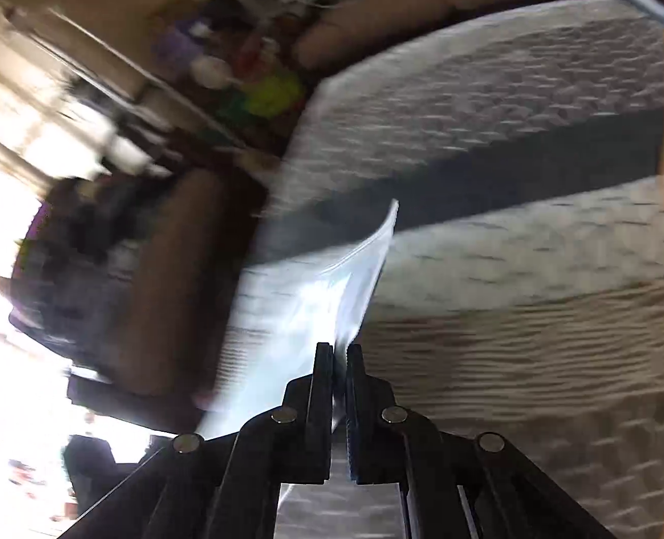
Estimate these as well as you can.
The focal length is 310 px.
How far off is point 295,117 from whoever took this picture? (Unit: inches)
54.4 inches
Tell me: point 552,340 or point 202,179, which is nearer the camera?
point 552,340
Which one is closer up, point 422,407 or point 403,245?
point 422,407
